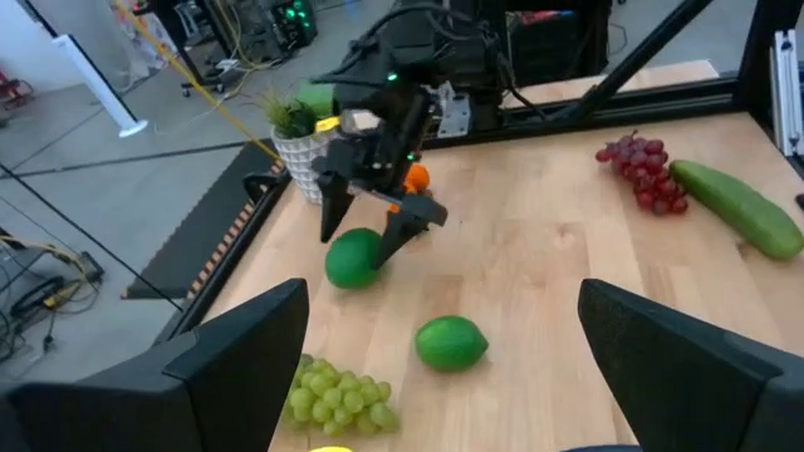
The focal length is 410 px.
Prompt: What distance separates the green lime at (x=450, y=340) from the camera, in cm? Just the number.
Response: 38.2

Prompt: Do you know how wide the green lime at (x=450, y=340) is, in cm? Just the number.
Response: 5.8

